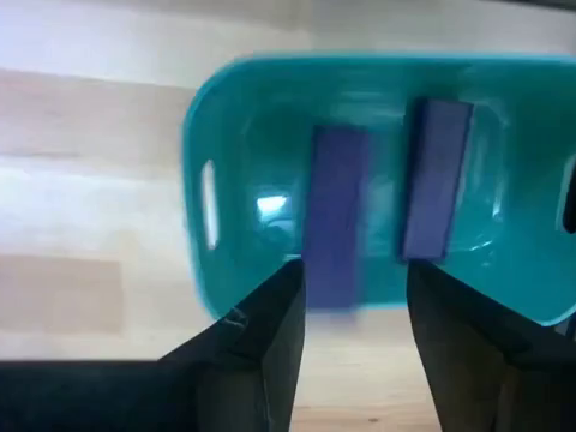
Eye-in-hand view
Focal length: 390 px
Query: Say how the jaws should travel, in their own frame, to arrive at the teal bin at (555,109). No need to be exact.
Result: 8 centimetres to the right, 4 centimetres up, 7 centimetres forward
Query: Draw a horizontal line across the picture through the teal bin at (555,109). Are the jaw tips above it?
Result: no
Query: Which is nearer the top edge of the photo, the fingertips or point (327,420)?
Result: the fingertips
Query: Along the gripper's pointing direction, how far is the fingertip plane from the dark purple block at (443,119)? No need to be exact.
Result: 8 centimetres
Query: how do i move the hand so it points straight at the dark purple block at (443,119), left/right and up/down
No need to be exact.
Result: 4 centimetres to the right, 3 centimetres up
